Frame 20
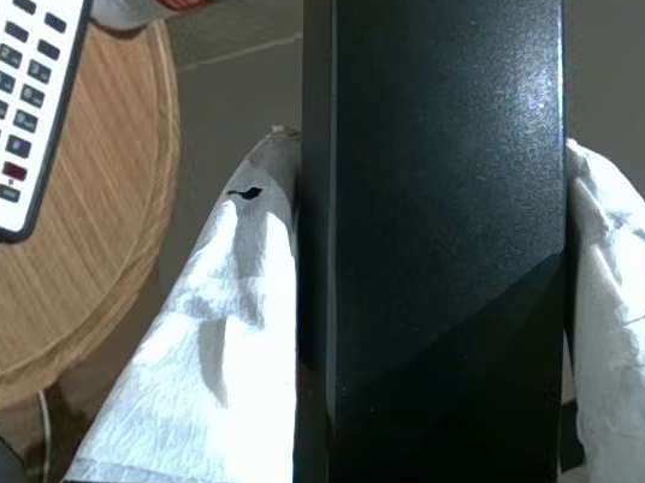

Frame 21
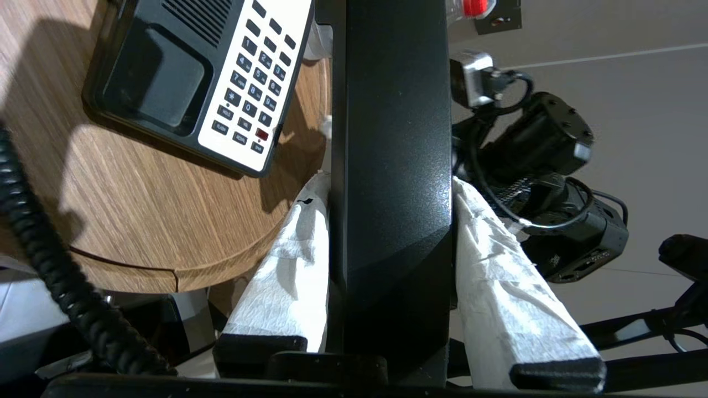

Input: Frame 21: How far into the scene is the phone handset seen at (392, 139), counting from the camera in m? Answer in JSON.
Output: {"answer_m": 0.095}
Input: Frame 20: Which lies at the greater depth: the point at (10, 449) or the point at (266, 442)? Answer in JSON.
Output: {"answer": "point at (10, 449)"}
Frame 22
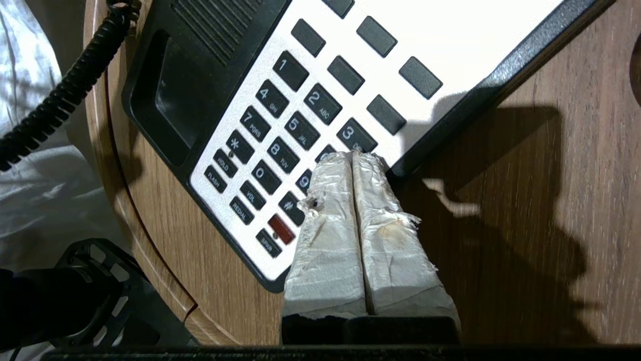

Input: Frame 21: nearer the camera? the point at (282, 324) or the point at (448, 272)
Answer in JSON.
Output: {"answer": "point at (282, 324)"}
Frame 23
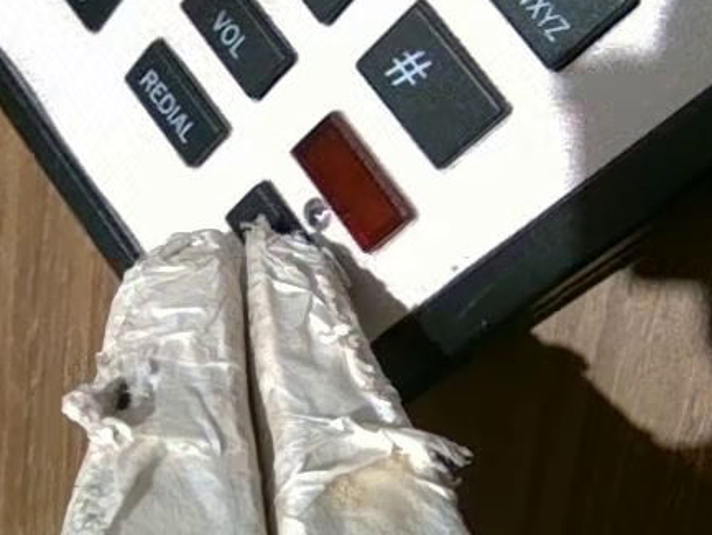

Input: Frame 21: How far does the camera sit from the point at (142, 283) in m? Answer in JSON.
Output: {"answer_m": 0.260}
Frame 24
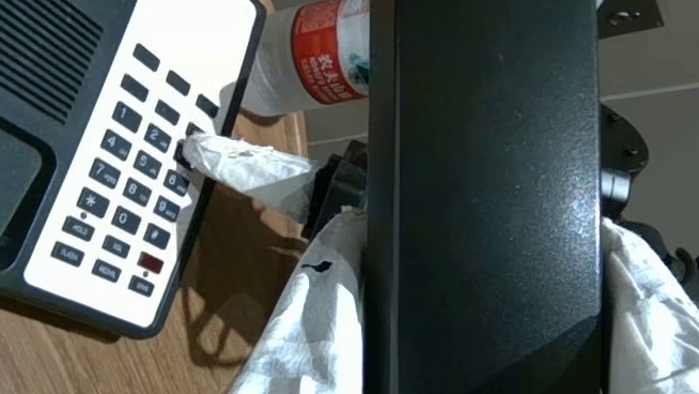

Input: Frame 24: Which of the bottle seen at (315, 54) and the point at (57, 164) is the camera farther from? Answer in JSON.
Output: {"answer": "bottle seen at (315, 54)"}
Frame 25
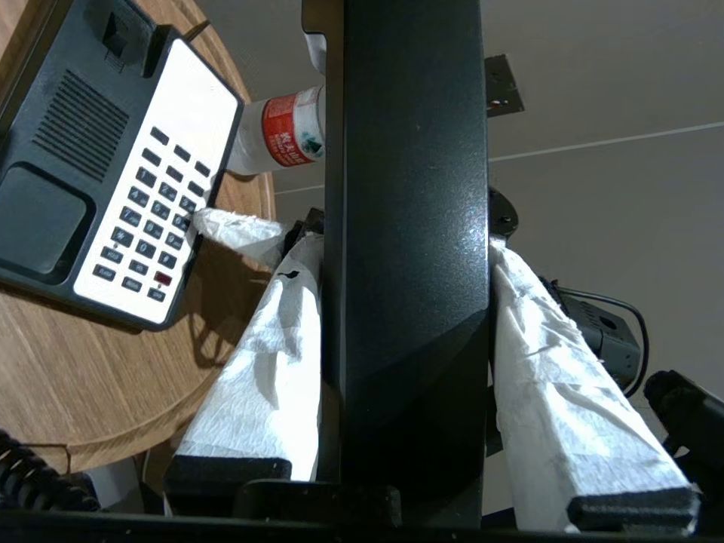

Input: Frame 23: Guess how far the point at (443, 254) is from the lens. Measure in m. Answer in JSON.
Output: {"answer_m": 0.134}
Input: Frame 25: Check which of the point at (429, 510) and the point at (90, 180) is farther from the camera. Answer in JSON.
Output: {"answer": "point at (90, 180)"}
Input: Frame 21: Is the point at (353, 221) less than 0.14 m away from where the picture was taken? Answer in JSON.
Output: {"answer": true}
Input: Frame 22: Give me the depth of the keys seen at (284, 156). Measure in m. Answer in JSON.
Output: {"answer_m": 0.158}
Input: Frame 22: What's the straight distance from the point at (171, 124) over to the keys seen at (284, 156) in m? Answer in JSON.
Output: {"answer_m": 0.097}
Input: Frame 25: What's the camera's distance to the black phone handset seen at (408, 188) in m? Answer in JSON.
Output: {"answer_m": 0.095}
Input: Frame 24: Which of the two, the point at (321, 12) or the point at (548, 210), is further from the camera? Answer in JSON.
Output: {"answer": "point at (321, 12)"}
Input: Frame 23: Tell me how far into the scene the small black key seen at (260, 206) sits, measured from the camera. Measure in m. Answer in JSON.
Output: {"answer_m": 0.141}
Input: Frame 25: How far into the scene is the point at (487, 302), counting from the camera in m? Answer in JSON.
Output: {"answer_m": 0.096}
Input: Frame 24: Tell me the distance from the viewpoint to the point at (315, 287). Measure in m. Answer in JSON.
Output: {"answer_m": 0.093}
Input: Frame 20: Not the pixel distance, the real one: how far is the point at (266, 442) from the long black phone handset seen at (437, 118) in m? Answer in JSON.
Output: {"answer_m": 0.043}
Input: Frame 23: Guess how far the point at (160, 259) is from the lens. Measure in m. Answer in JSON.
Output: {"answer_m": 0.122}
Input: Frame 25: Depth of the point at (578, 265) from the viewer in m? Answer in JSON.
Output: {"answer_m": 0.934}
